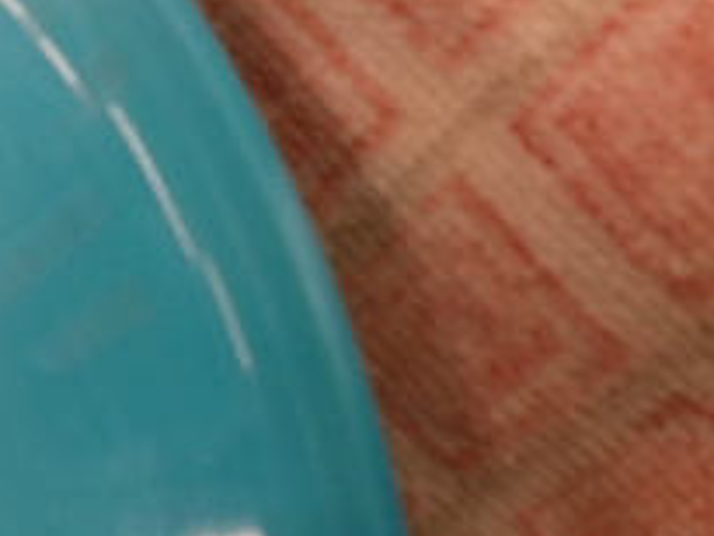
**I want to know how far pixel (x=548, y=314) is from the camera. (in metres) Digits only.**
0.078

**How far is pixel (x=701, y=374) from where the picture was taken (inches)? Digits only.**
3.0

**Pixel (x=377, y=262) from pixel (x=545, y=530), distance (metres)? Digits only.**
0.024

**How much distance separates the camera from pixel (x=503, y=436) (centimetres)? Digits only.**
8.0

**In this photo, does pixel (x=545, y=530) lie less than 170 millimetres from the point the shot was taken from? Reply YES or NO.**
YES

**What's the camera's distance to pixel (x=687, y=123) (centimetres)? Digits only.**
7.2

